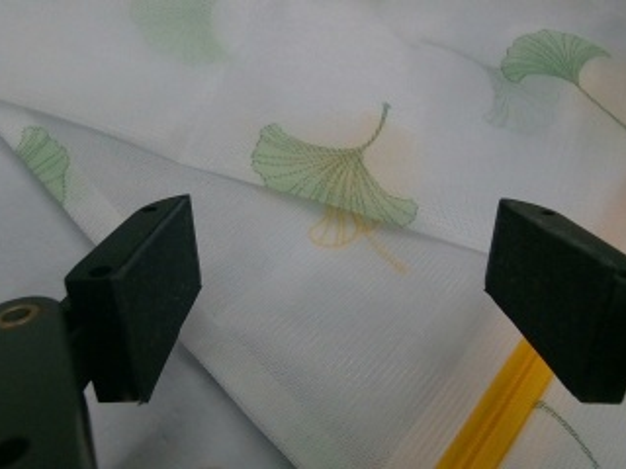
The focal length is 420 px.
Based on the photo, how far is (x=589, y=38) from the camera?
0.192 metres

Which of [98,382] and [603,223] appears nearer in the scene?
[98,382]

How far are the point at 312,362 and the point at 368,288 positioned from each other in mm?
27

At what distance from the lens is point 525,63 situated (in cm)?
17.7

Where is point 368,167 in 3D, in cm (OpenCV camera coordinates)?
(1.9, -2.2, 14.1)

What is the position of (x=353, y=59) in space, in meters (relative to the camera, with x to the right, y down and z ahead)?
(0.015, -0.068, 0.163)

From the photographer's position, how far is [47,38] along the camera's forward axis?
14.7 cm

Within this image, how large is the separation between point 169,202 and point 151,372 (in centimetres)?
3.5

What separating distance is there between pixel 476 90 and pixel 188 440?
15.5 cm

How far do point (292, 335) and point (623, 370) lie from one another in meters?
0.071

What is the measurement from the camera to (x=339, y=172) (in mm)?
138

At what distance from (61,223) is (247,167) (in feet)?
0.182

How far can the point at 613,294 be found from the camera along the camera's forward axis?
0.070m

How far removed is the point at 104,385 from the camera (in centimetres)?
7.1

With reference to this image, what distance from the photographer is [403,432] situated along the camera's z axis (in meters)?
0.104

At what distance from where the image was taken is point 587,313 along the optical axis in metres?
0.074

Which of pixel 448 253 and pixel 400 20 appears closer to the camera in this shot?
pixel 448 253

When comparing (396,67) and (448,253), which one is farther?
(396,67)

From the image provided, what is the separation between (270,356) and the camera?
0.358ft

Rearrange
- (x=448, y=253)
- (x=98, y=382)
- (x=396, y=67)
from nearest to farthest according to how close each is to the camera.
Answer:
(x=98, y=382) → (x=448, y=253) → (x=396, y=67)

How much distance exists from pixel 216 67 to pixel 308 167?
0.174 ft

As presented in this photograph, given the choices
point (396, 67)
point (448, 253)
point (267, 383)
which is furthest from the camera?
point (396, 67)

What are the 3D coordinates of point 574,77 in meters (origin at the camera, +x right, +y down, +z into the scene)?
(0.110, -0.067, 0.177)
